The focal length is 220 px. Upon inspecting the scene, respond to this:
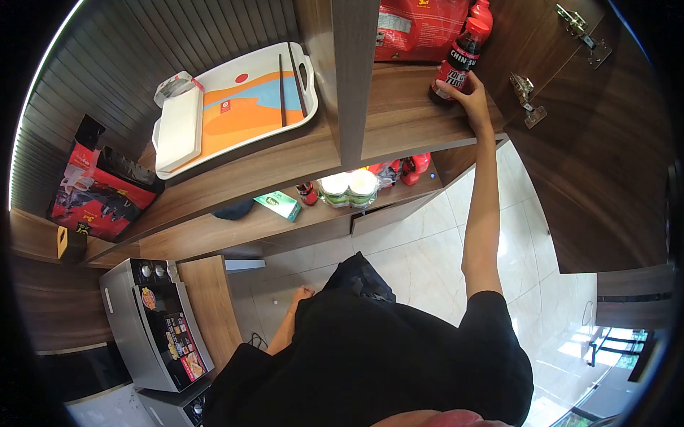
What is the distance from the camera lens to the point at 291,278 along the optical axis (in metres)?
1.48

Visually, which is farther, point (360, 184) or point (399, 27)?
point (360, 184)

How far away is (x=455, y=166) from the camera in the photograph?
676 millimetres

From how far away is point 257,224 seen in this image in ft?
2.54

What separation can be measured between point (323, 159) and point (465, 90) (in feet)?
0.99

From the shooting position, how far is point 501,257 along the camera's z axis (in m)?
1.45

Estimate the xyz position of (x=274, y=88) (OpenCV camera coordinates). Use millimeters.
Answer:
(-137, -252, 382)

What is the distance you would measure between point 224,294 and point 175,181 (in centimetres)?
53.0

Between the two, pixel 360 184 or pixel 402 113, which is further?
pixel 360 184

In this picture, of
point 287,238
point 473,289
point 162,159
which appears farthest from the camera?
point 287,238

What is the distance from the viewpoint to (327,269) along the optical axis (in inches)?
62.33

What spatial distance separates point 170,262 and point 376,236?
4.158ft

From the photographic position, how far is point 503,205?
1.52m

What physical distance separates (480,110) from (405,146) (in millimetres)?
162

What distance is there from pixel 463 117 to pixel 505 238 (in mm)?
1616

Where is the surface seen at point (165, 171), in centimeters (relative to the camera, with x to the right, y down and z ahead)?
(-35.1, -8.3, 33.2)

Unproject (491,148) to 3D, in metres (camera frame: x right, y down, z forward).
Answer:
(0.270, -0.118, 0.323)

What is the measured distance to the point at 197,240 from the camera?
0.73m

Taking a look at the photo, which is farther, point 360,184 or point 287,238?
point 287,238

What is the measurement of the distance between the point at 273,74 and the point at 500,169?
2.03 meters

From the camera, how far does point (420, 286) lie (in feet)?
4.74

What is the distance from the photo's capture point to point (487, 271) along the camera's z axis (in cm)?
29.8

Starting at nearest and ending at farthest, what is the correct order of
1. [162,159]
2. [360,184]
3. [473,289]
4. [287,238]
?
[473,289] → [162,159] → [360,184] → [287,238]
